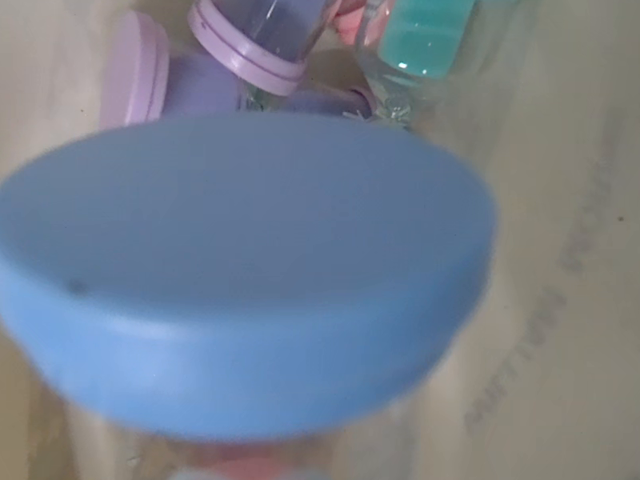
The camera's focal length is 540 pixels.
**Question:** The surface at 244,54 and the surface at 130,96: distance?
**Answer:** 4.0 centimeters

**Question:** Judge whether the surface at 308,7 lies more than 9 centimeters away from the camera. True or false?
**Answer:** true

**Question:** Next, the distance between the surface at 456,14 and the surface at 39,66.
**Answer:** 12.2 centimeters

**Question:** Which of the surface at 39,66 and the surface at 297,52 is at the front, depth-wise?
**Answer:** the surface at 39,66

